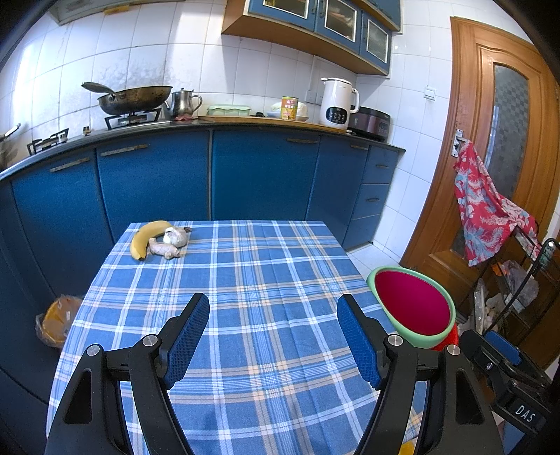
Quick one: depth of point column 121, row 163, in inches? 19.8
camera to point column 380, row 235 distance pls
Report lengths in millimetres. 1537
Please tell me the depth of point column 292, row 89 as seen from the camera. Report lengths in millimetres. 1140
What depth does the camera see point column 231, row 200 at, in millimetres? 790
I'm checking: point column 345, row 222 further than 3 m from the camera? No
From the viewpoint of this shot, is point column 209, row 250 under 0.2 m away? No
